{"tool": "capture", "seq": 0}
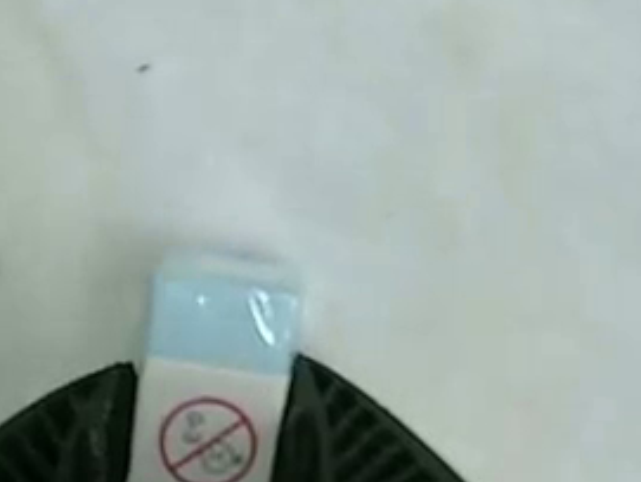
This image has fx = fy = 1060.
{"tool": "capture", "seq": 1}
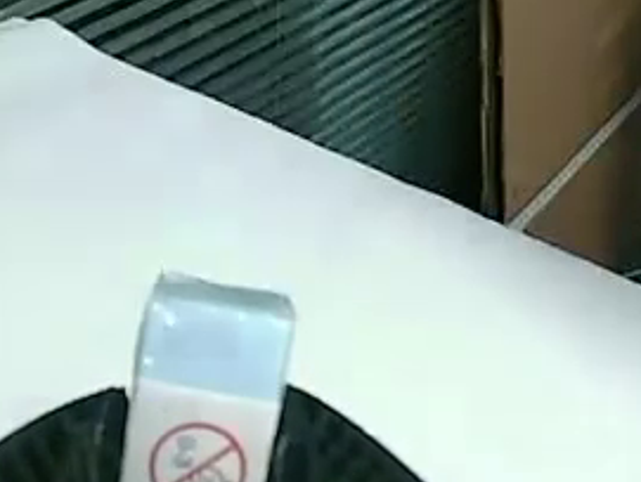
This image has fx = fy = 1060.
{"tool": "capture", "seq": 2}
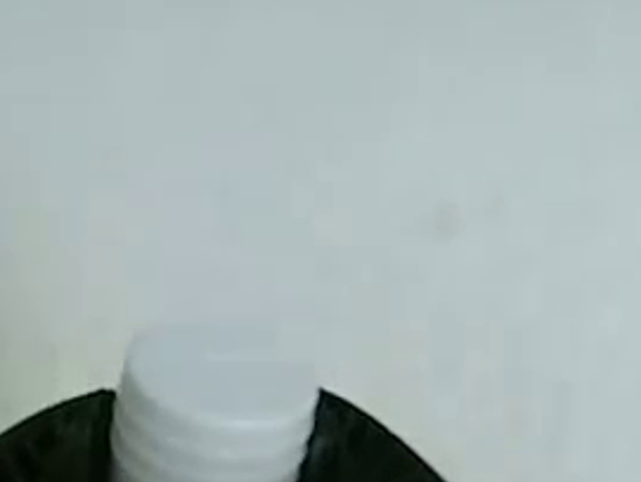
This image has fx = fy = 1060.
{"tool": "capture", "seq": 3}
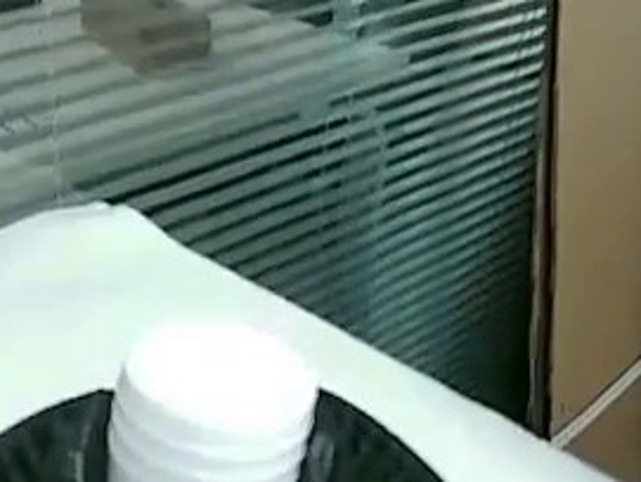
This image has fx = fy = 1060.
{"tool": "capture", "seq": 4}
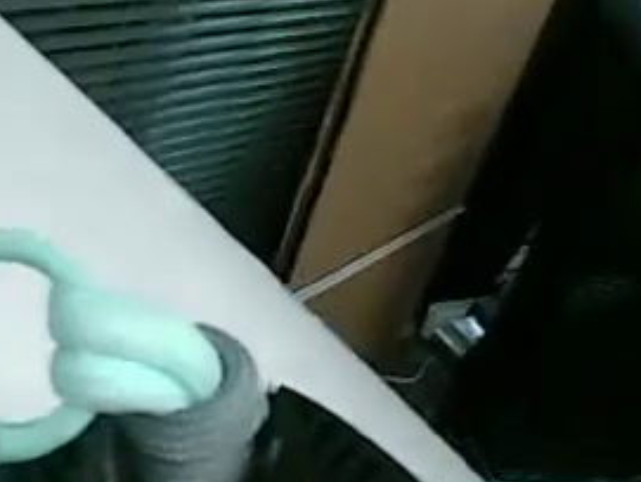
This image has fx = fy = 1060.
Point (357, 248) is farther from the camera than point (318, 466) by 1271 millimetres.
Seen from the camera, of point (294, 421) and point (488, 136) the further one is point (488, 136).
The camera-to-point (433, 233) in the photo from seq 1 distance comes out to 568 millimetres.
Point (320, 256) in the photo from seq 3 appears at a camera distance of 1082 millimetres.
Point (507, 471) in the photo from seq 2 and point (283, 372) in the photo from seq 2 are 226 millimetres apart.
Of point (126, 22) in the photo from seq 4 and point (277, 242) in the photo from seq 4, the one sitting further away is point (277, 242) in the photo from seq 4.
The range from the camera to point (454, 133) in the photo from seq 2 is 388 millimetres.
